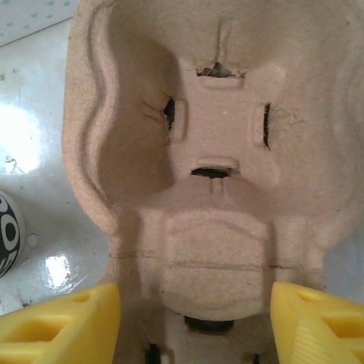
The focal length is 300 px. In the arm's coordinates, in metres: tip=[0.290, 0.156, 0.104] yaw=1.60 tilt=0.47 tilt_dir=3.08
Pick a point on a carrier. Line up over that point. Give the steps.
Carrier: pixel (217, 152)
Spot straight below the gripper: (195, 292)
Error right in the image ≈ 0.013 m
Error up in the image ≈ 0.052 m
Image right, in the arm's axes = (cos(yaw), sin(yaw)) = (cos(1.60), sin(1.60)) = (-0.029, 1.000)
Image up, in the arm's axes = (-sin(yaw), cos(yaw)) = (-1.000, -0.029)
Move = error right × image right + error up × image up = 0.013 × (-0.029, 1.000) + 0.052 × (-1.000, -0.029) = (-0.052, 0.011) m
Goal = tip + move = (0.290, 0.156) + (-0.052, 0.011) = (0.238, 0.167) m
Distance to move = √((-0.052)² + 0.011²) = 0.053 m
Already lined up (within 0.02 m)? 0.053 ≥ 0.02, so no
